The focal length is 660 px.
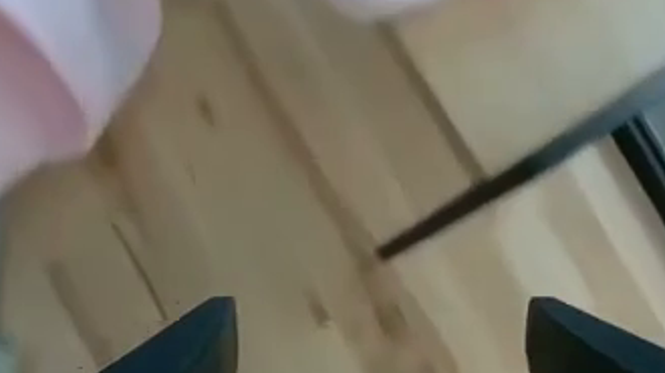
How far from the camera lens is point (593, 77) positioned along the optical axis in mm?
326

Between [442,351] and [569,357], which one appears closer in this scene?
[569,357]

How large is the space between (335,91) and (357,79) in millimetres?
20

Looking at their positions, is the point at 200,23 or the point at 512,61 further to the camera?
the point at 200,23

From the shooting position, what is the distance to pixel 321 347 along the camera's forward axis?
39.9 cm

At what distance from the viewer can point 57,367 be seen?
35.0 centimetres

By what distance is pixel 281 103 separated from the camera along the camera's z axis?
43.5 centimetres

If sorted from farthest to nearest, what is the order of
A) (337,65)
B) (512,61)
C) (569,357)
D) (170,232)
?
(337,65), (170,232), (512,61), (569,357)

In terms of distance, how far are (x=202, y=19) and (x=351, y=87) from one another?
0.108 meters

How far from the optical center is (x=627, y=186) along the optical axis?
50.3cm

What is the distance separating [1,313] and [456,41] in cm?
27.6

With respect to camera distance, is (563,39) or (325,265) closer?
(563,39)

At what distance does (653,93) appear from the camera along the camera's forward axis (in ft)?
1.016

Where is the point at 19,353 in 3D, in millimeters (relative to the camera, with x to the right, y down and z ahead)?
(-167, 89, 346)

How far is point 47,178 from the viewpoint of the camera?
1.235 feet

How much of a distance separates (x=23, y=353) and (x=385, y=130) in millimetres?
262

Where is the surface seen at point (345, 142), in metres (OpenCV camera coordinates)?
(0.009, -0.029, 0.441)

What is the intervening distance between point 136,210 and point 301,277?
0.107m

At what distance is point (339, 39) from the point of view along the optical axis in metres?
0.461

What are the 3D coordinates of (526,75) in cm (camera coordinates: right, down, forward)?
(9.3, -5.3, 31.4)

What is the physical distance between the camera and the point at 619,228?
1.611 ft

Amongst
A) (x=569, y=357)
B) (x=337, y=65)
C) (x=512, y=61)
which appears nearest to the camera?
(x=569, y=357)

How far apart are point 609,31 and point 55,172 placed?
31.3 cm
